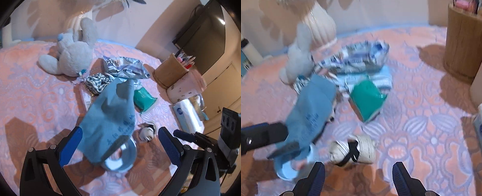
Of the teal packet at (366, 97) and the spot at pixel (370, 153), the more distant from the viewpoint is the teal packet at (366, 97).
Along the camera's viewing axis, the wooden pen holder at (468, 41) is 163 mm out.
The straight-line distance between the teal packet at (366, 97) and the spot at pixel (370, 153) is 71 mm.
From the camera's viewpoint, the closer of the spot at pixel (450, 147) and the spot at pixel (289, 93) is the spot at pixel (450, 147).
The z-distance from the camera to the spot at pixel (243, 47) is 404 mm.
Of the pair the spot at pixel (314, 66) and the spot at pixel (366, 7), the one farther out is the spot at pixel (366, 7).
